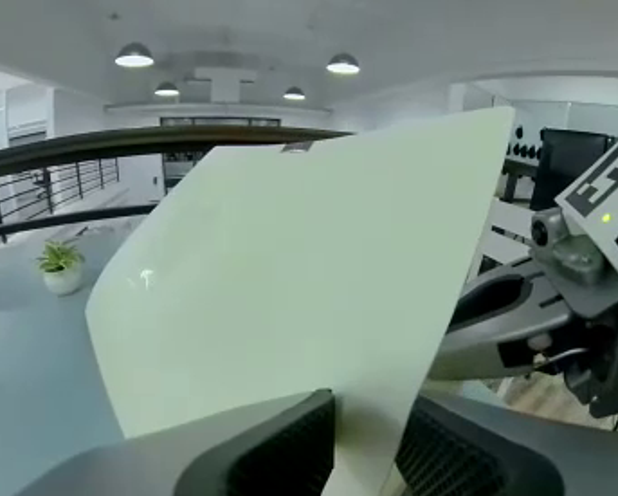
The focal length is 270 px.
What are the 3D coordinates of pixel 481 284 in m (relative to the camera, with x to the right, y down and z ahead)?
(0.125, 0.026, 0.171)

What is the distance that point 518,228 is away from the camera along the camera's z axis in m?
0.888

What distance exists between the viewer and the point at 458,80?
332.6 centimetres

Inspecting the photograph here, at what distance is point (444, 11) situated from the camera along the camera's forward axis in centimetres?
286.2

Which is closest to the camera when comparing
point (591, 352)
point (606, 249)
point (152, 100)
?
point (606, 249)

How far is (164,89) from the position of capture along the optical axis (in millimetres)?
5463

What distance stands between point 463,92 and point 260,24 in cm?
363.6

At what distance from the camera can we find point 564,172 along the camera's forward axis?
959 mm

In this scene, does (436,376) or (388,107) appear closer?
(436,376)

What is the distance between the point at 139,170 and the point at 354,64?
5.891 m

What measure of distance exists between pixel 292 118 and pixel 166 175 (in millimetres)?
3879

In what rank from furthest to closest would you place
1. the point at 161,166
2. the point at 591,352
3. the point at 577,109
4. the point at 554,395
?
the point at 161,166, the point at 577,109, the point at 554,395, the point at 591,352

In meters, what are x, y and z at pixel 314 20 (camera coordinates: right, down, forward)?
(-0.060, -3.717, 3.748)

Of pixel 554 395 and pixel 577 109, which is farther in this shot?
pixel 577 109

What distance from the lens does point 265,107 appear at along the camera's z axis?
21.822 ft

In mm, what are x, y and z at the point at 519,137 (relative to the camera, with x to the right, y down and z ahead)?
(3897, -2168, 3978)

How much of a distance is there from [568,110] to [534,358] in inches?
218.25

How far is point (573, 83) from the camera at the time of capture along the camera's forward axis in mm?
2554

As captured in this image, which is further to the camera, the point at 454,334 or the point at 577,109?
the point at 577,109

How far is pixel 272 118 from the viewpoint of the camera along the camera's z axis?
6.819 meters

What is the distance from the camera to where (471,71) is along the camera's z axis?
306.3 cm

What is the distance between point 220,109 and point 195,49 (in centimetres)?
189.7

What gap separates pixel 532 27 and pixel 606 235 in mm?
4131
